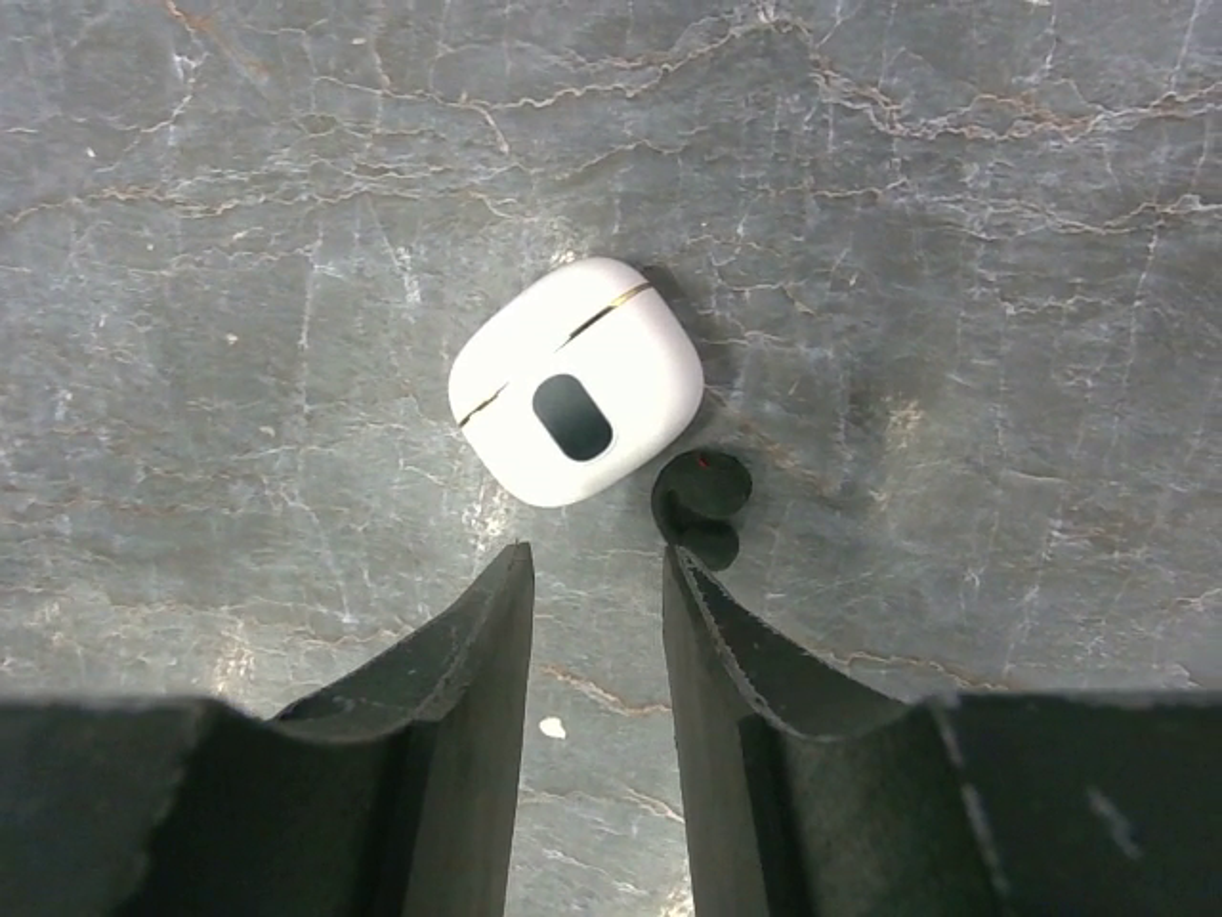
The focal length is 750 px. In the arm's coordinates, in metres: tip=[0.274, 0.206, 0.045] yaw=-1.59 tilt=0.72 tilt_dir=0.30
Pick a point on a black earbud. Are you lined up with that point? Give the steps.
Black earbud: at (701, 488)
Going straight down, the gripper lands at: (636, 520)
Offset right in the picture ≈ 0.017 m
Offset up in the picture ≈ 0.010 m
Picture right, in the arm's axes = (cos(yaw), sin(yaw)) = (cos(-1.59), sin(-1.59)) = (-0.019, -1.000)
Picture up, in the arm's axes = (-sin(yaw), cos(yaw)) = (1.000, -0.019)
Move = offset right × picture right + offset up × picture up = 0.017 × (-0.019, -1.000) + 0.010 × (1.000, -0.019) = (0.010, -0.017) m
Goal = tip + move = (0.274, 0.206) + (0.010, -0.017) = (0.284, 0.189) m
Distance to move = √(0.010² + (-0.017)²) = 0.01972 m
Lined up (within 0.02 m)? 0.01972 < 0.02, so yes
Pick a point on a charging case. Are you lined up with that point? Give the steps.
Charging case: at (579, 381)
Going straight down, the gripper lands at: (636, 520)
Offset right in the picture ≈ -0.007 m
Offset up in the picture ≈ 0.035 m
Picture right, in the arm's axes = (cos(yaw), sin(yaw)) = (cos(-1.59), sin(-1.59)) = (-0.019, -1.000)
Picture up, in the arm's axes = (-sin(yaw), cos(yaw)) = (1.000, -0.019)
Move = offset right × picture right + offset up × picture up = -0.007 × (-0.019, -1.000) + 0.035 × (1.000, -0.019) = (0.035, 0.006) m
Goal = tip + move = (0.274, 0.206) + (0.035, 0.006) = (0.309, 0.212) m
Distance to move = √(0.035² + 0.006²) = 0.036 m
Lined up (within 0.02 m)? 0.036 ≥ 0.02, so no
